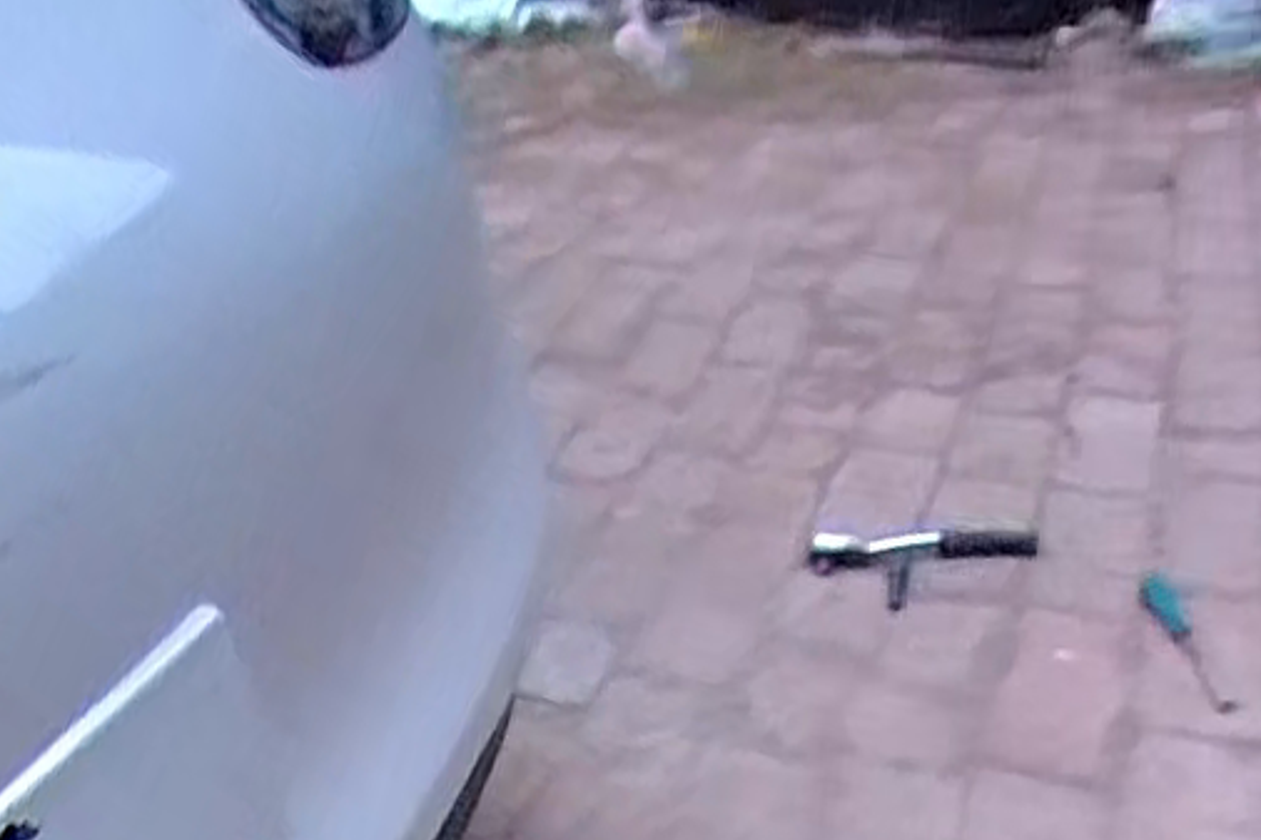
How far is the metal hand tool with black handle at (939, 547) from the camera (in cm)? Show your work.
Endpoints: (806, 564), (1037, 555)
Physical span: about 24.3 cm
Apparent span = sqrt((1037 - 806)^2 + (564 - 555)^2) = 231 px
Focal length: about 1440 px
Depth = focal length * physical span / apparent span = 1440 * 24.3 / 231 = 151.5 cm
